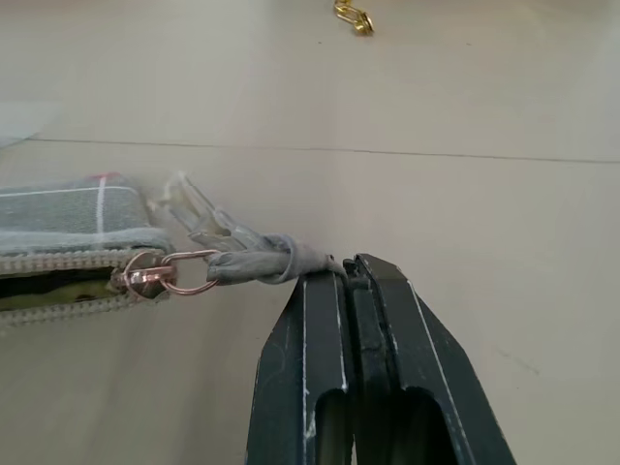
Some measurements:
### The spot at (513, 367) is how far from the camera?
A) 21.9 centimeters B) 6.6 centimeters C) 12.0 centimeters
C)

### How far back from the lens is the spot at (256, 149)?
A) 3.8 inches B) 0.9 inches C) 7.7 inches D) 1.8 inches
C)

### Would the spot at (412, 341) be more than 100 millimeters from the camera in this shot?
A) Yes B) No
B)

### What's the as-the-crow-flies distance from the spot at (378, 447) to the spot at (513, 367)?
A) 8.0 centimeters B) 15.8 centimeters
A)

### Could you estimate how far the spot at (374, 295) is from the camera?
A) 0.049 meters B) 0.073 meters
B)

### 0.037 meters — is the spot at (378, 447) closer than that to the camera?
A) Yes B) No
B)

